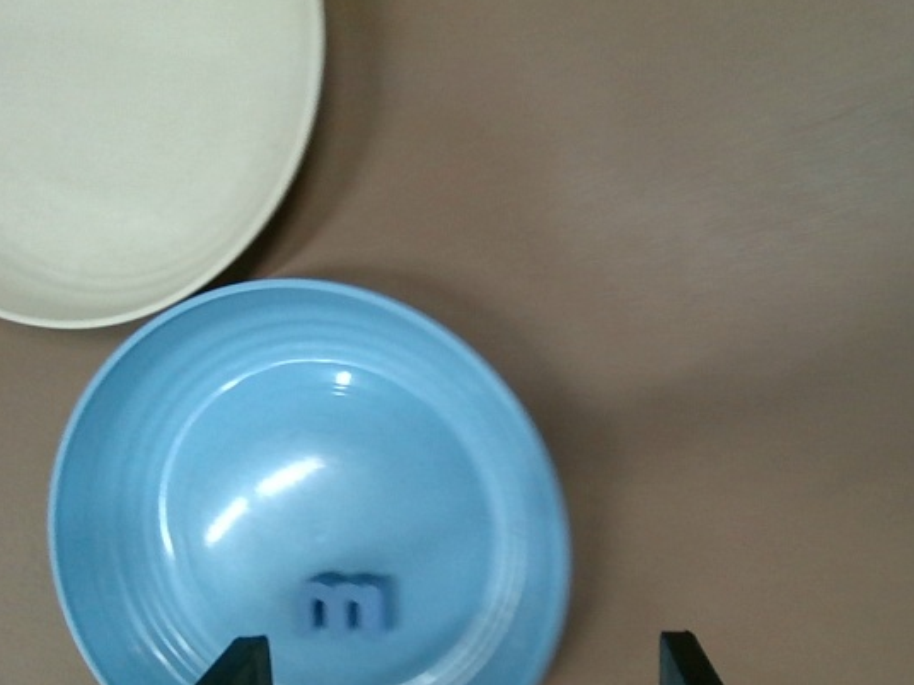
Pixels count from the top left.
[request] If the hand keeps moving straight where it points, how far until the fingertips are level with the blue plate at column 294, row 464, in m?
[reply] 0.098 metres.
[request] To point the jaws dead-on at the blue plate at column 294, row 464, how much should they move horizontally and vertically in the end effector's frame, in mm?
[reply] It's 73 millimetres to the left and 25 millimetres up.
